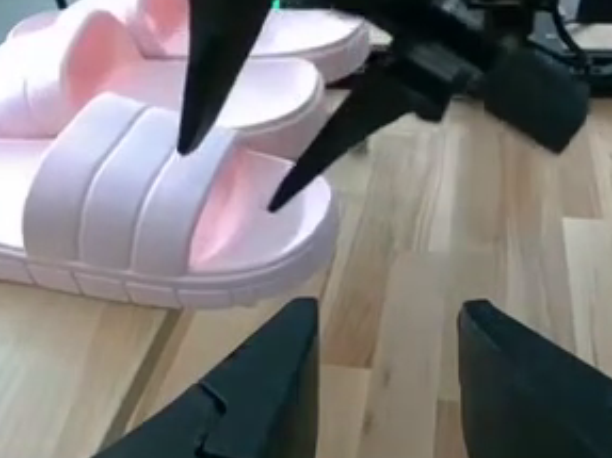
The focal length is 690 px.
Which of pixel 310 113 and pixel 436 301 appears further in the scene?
pixel 436 301

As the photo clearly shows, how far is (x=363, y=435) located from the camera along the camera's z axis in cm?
41.8

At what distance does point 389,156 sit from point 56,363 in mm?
341

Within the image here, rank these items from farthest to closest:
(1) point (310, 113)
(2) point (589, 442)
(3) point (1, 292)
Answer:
1. (3) point (1, 292)
2. (1) point (310, 113)
3. (2) point (589, 442)

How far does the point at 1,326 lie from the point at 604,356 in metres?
0.426

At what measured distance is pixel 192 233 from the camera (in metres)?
0.338

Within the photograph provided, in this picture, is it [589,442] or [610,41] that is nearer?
[589,442]

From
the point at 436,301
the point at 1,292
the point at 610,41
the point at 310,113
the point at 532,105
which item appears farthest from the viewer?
the point at 610,41

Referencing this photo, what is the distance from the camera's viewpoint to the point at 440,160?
636 mm

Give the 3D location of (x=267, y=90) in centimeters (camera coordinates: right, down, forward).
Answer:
(-2.1, -7.8, 39.0)

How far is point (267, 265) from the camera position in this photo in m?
0.322

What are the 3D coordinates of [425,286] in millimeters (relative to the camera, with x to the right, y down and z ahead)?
(89, 43, 512)

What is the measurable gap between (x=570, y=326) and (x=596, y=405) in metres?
0.429

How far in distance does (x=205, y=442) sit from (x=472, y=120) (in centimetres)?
66.3

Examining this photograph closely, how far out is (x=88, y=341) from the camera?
49.8 centimetres

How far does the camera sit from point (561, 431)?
0.220 ft

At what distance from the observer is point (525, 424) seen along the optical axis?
7.5cm

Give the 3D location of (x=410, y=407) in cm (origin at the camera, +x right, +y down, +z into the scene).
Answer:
(6.6, 11.2, 43.1)

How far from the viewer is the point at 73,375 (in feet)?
1.557

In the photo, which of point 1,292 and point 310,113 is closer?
point 310,113

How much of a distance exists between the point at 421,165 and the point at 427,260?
0.134m

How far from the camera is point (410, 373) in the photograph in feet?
1.476
